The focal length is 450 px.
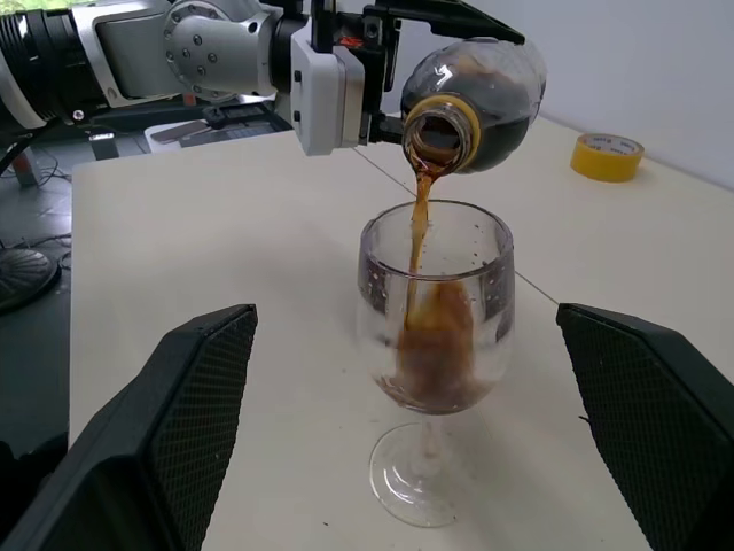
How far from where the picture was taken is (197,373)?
70 millimetres

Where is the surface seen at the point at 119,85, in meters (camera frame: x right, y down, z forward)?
(-0.145, -0.114, 0.267)

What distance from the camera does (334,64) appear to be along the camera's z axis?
0.678ft

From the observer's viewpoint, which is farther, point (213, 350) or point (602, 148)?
point (602, 148)

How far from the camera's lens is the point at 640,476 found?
0.074 meters

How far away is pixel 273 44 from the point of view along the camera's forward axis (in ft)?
0.826

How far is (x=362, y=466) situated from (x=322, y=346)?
0.102 m

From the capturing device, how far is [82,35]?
24.7cm

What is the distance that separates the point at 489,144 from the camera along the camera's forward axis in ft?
0.659

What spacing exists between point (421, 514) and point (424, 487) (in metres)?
0.016

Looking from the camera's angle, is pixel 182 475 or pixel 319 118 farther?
pixel 319 118

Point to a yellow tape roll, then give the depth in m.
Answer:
(608, 155), 0.552 m

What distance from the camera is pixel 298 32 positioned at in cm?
22.3

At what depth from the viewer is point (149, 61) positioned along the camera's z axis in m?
0.261

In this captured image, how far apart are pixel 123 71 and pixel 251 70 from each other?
0.078 meters

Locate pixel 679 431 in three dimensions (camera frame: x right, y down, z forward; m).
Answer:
(0.047, 0.023, 0.065)

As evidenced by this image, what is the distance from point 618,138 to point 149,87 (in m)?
0.564

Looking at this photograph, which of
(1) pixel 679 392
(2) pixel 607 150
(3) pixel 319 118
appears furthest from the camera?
(2) pixel 607 150
